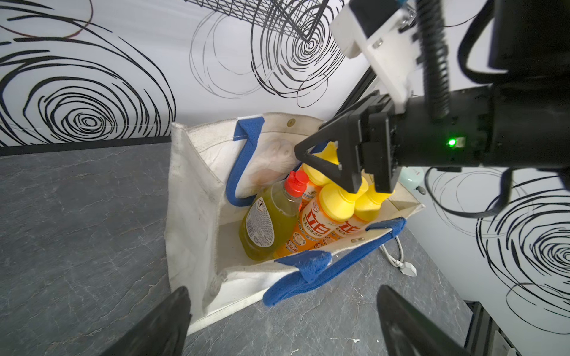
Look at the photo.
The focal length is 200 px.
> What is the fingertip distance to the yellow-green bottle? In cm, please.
Distance is 23.1 cm.
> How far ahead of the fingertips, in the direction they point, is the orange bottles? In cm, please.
16.8 cm ahead.
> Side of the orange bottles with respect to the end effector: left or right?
From what I can see, right.
